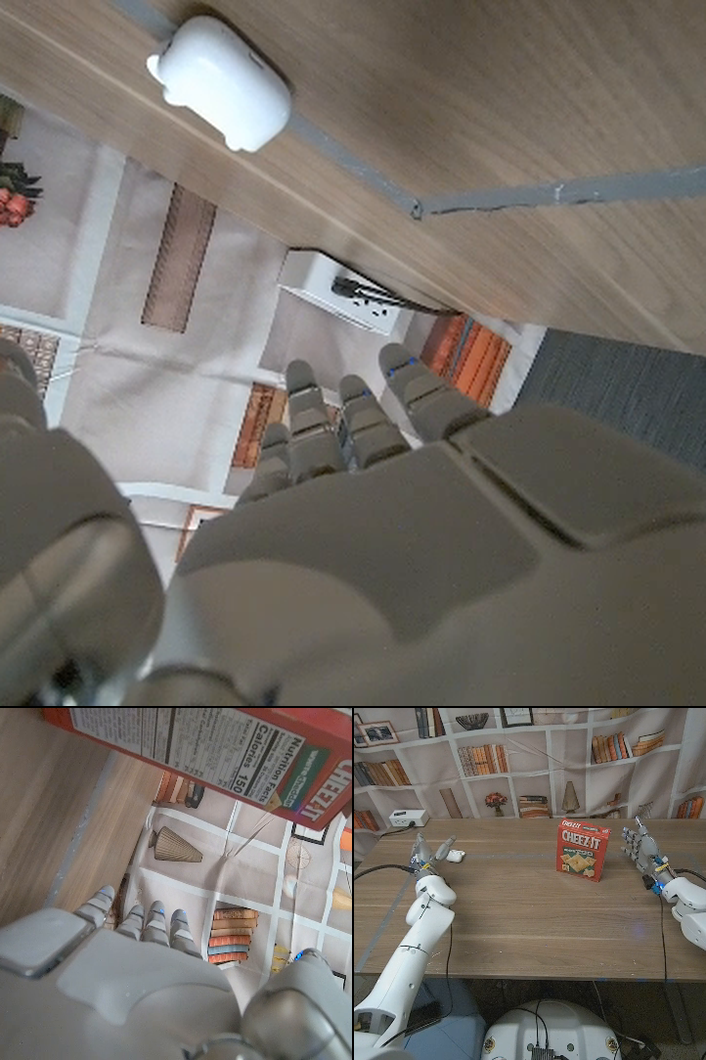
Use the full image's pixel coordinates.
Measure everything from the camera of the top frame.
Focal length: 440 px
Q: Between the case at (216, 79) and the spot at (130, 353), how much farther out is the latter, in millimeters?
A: Roughly 264 millimetres.
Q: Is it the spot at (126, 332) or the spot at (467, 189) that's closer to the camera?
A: The spot at (467, 189) is nearer the lens.
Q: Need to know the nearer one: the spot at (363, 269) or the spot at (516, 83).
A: The spot at (516, 83).
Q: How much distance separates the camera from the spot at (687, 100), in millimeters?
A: Roughly 151 millimetres from the viewpoint.
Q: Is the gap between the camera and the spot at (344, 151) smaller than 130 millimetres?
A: No
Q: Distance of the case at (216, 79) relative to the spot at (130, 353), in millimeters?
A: I'd say 340 millimetres.
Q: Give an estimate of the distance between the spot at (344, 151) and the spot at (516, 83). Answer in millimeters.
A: Roughly 103 millimetres.
